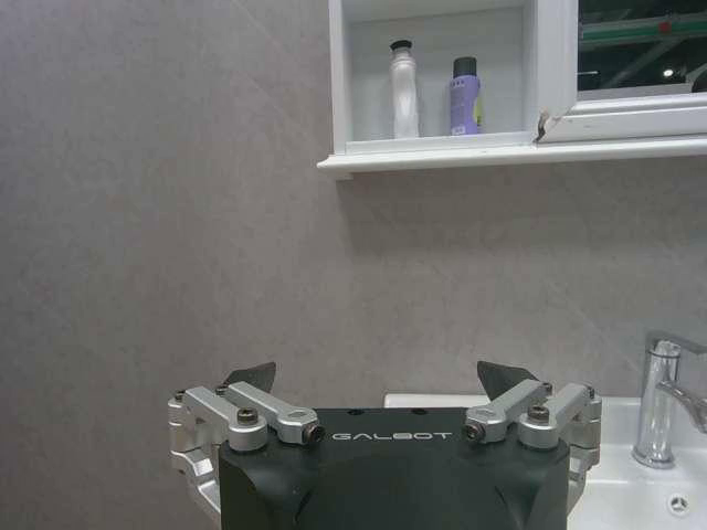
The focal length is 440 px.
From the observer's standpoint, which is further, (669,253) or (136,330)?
(136,330)

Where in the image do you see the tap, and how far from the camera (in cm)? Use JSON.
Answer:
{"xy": [661, 403], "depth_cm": 61.4}

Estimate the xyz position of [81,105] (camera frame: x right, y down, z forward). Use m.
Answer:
(-0.506, -0.307, 0.799)

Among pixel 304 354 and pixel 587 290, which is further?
pixel 304 354

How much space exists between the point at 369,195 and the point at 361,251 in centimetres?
9.3

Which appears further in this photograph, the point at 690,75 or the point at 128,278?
the point at 128,278

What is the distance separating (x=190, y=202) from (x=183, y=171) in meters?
0.056

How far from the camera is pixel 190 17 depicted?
752 mm

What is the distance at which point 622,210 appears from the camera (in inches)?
26.16

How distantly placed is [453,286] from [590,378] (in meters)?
0.265

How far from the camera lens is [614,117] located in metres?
0.550

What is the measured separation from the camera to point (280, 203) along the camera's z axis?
2.468ft

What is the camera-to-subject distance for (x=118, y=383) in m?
0.840

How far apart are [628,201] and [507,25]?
1.075 ft

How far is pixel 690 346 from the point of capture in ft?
1.859

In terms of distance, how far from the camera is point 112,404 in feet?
2.782

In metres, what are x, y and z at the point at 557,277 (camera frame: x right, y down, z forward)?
(0.323, 0.011, 0.689)

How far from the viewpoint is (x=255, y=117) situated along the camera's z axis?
0.748 metres
